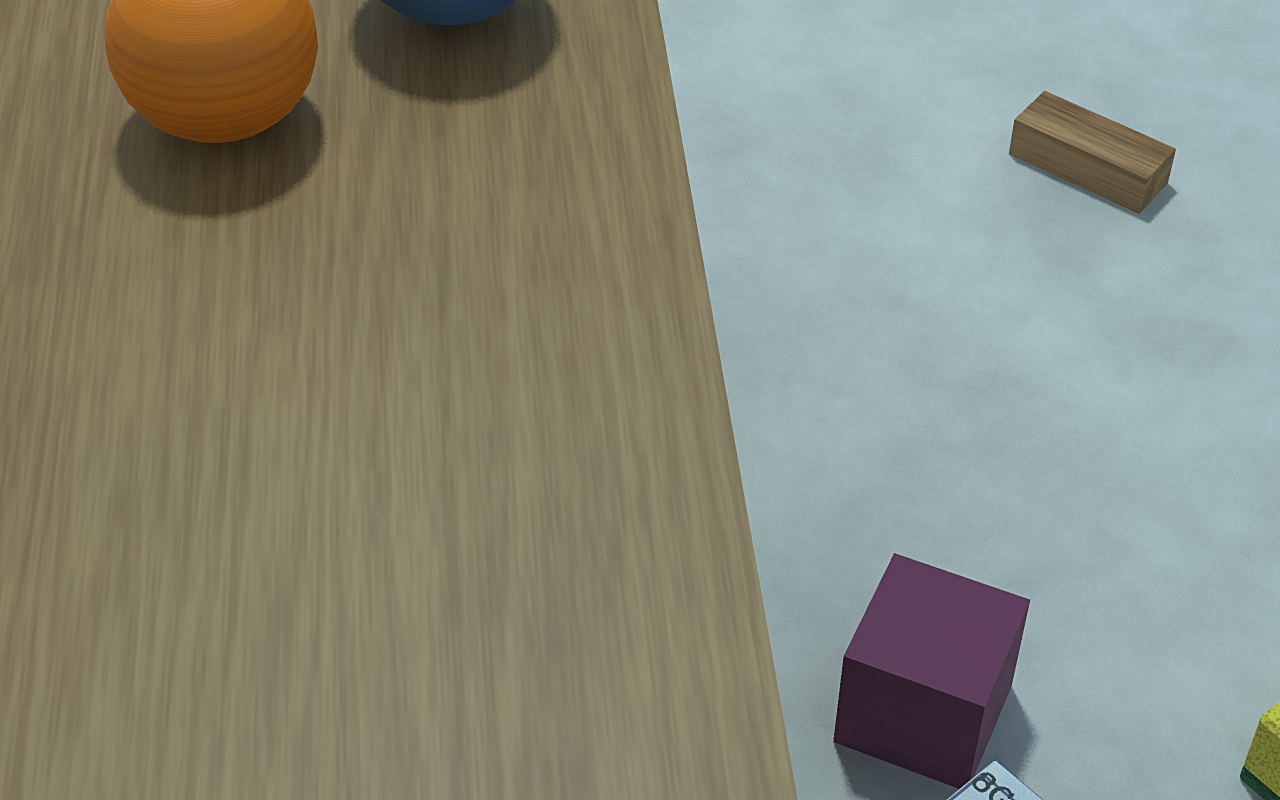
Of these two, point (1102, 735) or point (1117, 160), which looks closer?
point (1102, 735)

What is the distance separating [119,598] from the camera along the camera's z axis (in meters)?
0.527

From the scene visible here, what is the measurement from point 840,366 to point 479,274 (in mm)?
294

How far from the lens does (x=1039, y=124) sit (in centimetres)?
95.0

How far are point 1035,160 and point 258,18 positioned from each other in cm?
44.8

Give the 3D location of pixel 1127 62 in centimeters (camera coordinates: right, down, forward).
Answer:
(22.8, -15.8, 101.4)

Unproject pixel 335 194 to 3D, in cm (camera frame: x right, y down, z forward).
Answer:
(-8.9, -6.0, 63.2)

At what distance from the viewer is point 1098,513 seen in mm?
820

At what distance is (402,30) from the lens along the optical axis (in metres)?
0.688

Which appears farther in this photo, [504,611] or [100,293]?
[100,293]

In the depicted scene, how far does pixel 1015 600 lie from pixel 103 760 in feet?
1.121

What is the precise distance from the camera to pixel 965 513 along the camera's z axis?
819 millimetres

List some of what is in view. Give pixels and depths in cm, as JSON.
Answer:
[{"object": "block", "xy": [1092, 151], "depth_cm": 93.8}]

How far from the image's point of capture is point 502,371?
582 mm

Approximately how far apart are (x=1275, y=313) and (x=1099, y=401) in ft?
0.313

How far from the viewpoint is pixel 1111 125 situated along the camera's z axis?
0.950 metres

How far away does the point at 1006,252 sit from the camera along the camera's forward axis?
3.024ft

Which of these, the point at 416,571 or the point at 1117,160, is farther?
the point at 1117,160
